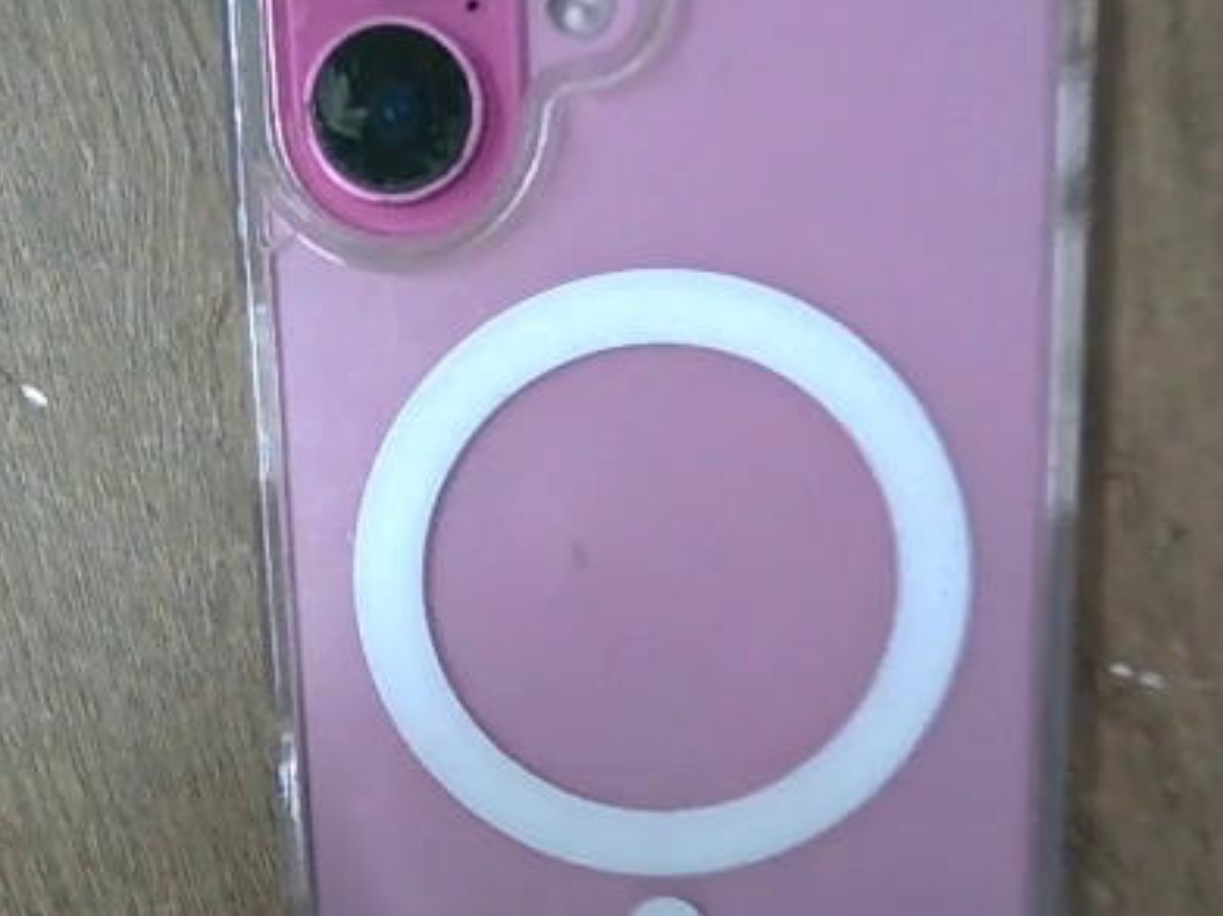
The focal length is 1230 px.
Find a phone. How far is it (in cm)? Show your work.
Position in the image: (664, 179)
Edges: (267, 559), (1068, 559)
Size in the image = 1068 - 267 = 801 px
True size ~ 8.0 cm
Distance = focal length * true size / size in the image = 1230 * 8.0 / 801 = 12.3 cm
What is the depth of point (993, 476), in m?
0.119
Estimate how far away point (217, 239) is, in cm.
11.9
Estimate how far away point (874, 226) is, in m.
0.116
